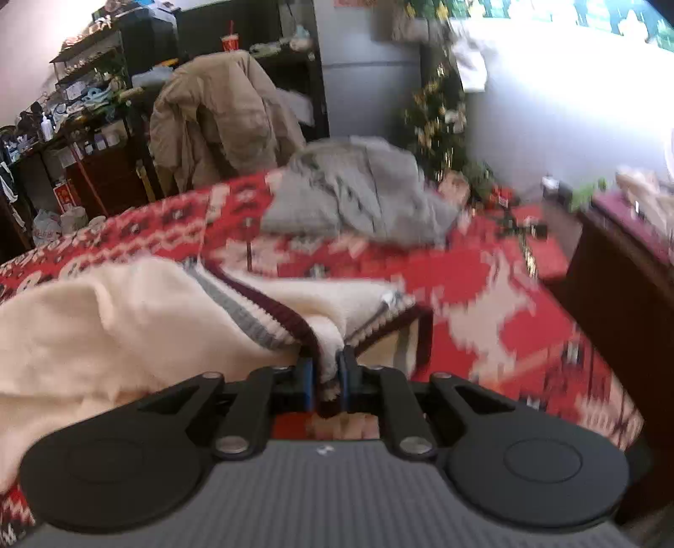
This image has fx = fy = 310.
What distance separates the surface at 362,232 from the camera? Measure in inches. roughly 12.7in
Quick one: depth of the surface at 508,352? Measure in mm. roughly 193mm
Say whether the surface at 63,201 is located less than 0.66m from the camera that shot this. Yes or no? no
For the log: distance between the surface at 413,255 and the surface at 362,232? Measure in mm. roughly 61mm
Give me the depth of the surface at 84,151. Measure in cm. roughly 134.8cm
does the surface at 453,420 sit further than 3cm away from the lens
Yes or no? yes
